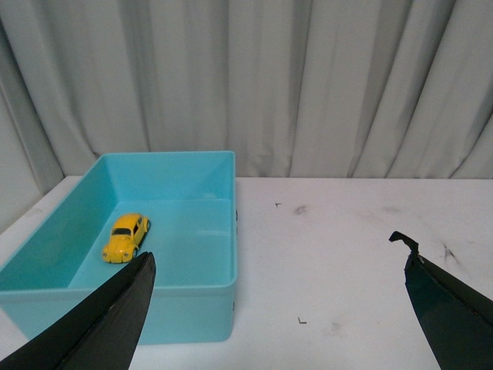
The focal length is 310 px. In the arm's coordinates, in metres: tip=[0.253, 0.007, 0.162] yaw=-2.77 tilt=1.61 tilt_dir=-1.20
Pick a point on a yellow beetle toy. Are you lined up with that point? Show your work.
Yellow beetle toy: at (127, 237)
Going straight down, the gripper lands: below the picture
Offset right in the picture ≈ -0.177 m
Offset up in the picture ≈ 0.286 m
Picture right, in the arm's axes = (cos(yaw), sin(yaw)) = (cos(-2.77), sin(-2.77)) = (-0.932, -0.363)
Picture up, in the arm's axes = (-sin(yaw), cos(yaw)) = (0.363, -0.932)
Move = offset right × picture right + offset up × picture up = -0.177 × (-0.932, -0.363) + 0.286 × (0.363, -0.932) = (0.269, -0.202) m
Target = tip + move = (0.253, 0.007) + (0.269, -0.202) = (0.522, -0.195) m
Length of the move = √(0.269² + (-0.202)²) = 0.336 m
Lined up (within 0.02 m)? 0.336 ≥ 0.02, so no
